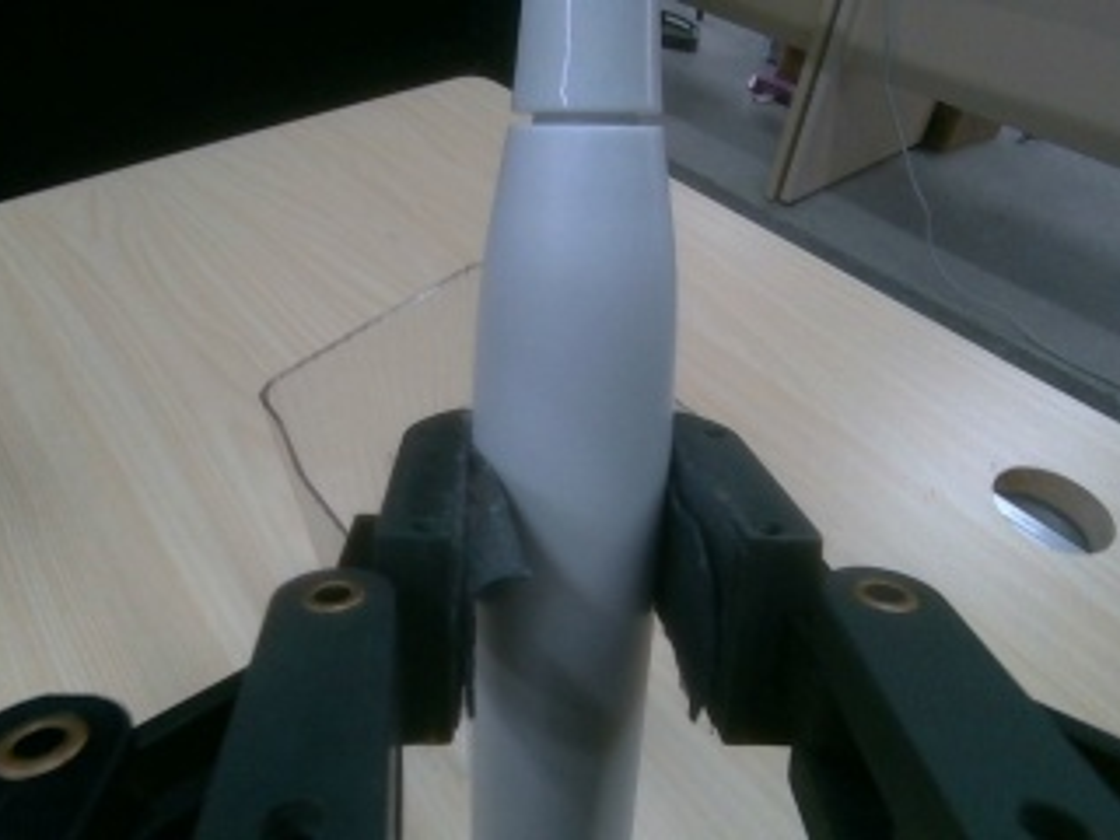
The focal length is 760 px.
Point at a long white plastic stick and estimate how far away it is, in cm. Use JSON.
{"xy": [572, 376], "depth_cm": 8.5}
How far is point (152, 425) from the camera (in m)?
0.364
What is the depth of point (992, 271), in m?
1.706
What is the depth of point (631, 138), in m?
0.082
